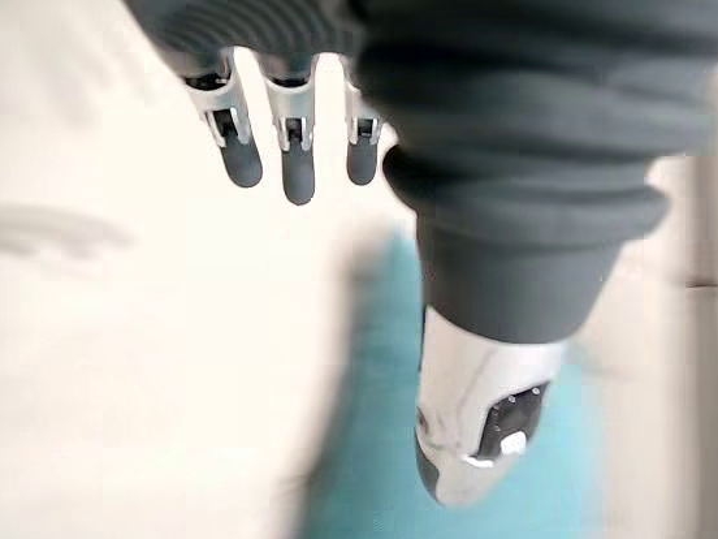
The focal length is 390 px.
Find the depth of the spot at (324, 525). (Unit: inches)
Approx. 12.3 inches
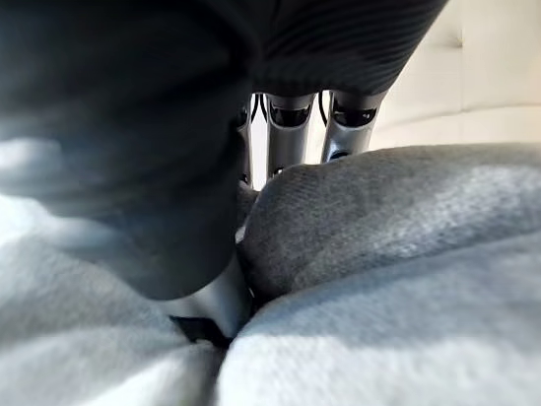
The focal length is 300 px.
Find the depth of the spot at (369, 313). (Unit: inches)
Approx. 2.6 inches
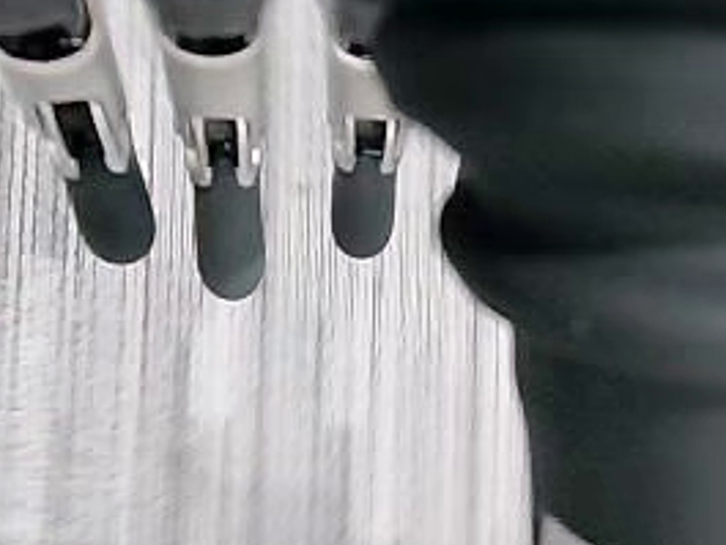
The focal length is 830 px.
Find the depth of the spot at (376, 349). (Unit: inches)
Approx. 26.6 inches
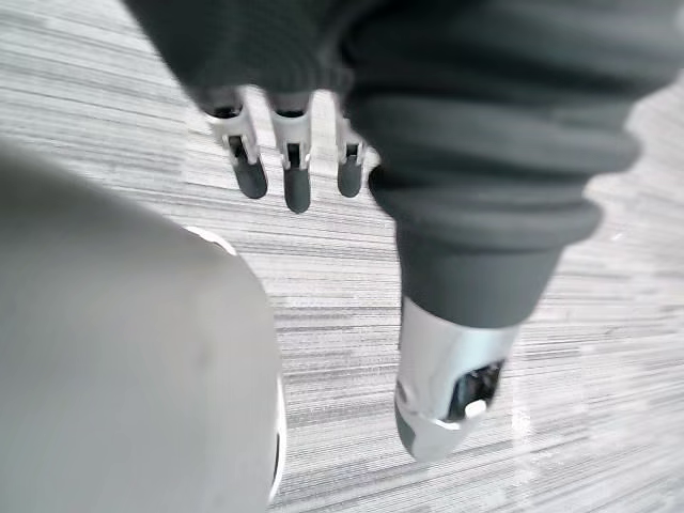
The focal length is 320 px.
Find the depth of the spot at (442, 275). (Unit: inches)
Approx. 2.4 inches
